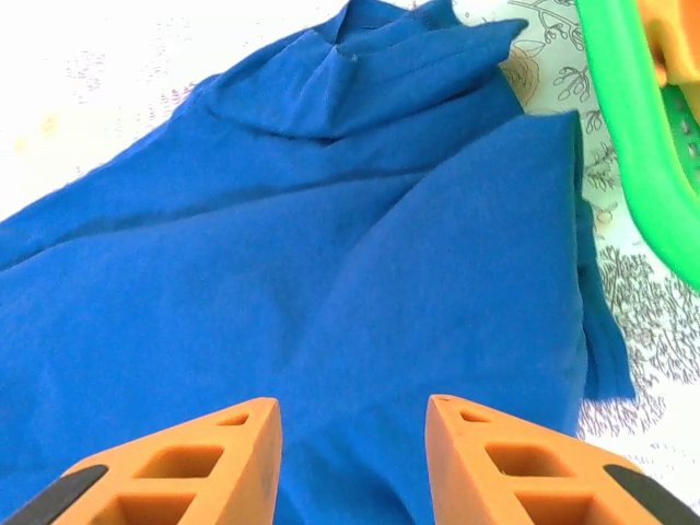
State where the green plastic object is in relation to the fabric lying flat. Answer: The green plastic object is to the right of the blue cloth.
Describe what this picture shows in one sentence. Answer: A gripper with two orange fingers is above a rumpled blue cloth, possibly a shirt, lying on a white patterned surface with part of a green plastic container at the upper right.
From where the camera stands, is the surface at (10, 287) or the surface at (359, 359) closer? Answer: The surface at (359, 359).
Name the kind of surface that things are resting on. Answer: a white surface with dark plant-like drawings
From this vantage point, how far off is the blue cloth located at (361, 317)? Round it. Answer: 8 inches.
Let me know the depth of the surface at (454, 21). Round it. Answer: 9 inches.
